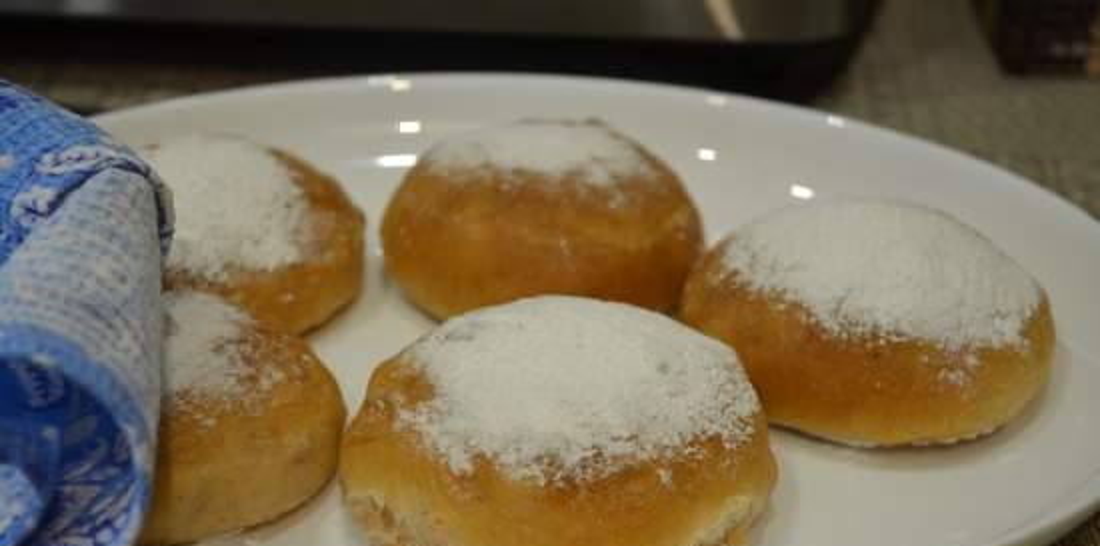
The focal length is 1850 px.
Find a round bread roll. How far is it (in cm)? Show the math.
Position in the image: (877, 321)
Endpoints: (689, 281), (1049, 361)
Apparent size = √((1049 − 689)² + (361 − 281)²) = 369 px
Actual size ≈ 8.7 cm
Depth = focal length × actual size ÷ apparent size = 1850 × 8.7 ÷ 369 = 43.6 cm
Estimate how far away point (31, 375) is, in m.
0.342
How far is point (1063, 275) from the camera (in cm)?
49.1
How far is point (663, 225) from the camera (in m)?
0.483
